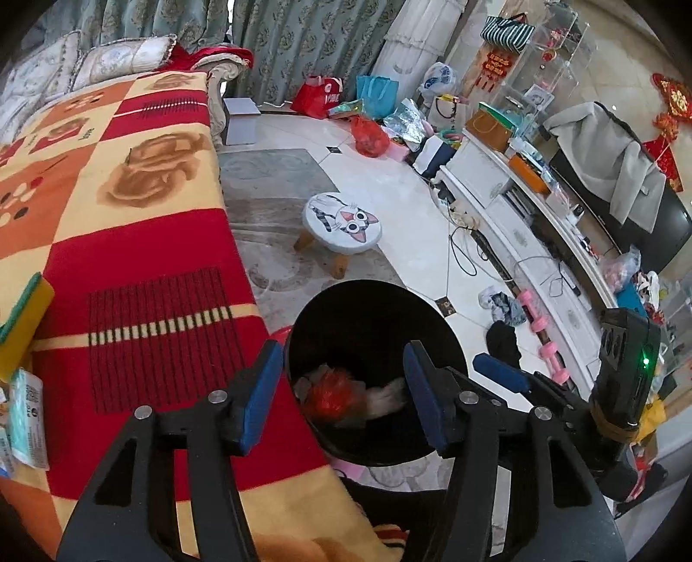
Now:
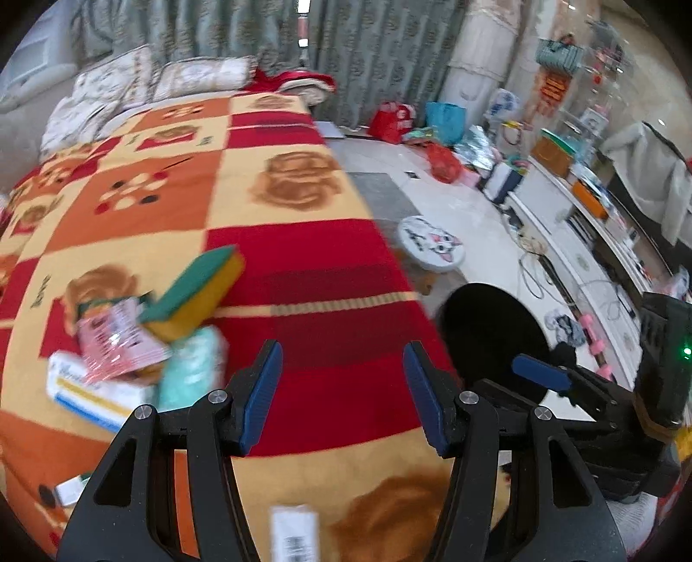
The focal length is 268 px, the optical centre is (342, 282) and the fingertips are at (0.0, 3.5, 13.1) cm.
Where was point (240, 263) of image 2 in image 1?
[49, 291]
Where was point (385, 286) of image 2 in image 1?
[214, 299]
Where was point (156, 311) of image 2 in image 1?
out of view
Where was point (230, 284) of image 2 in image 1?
[39, 317]
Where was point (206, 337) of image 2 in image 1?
[20, 380]
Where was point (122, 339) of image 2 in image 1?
out of view
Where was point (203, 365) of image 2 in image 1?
[21, 410]
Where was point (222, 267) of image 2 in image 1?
[30, 300]
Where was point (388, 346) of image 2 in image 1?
[207, 377]
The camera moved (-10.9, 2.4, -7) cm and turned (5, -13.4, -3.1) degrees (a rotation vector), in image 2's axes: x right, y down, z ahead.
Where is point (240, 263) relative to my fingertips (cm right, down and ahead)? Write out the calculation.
Same point in image 1: (49, 291)
Lens distortion: too large to triangulate
Depth by eye ≈ 23.5 cm
Right of the camera ≈ -9.4 cm
Down from the camera ≈ -1.8 cm
From the fingertips = (right, down, depth) − fingertips = (-9.4, -1.8, 23.5) − (0.0, 3.5, 13.1) = (-9.4, -5.3, 10.4) cm
Between the fingers? no
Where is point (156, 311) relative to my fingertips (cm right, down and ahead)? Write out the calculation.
Same point in image 1: out of view, so can't triangulate
Depth by eye ≈ 17.0 cm
Right of the camera ≈ -14.5 cm
Down from the camera ≈ 2.3 cm
From the fingertips = (right, down, depth) − fingertips = (-14.5, 2.3, 17.0) − (0.0, 3.5, 13.1) = (-14.5, -1.2, 3.9) cm
Between the fingers? no
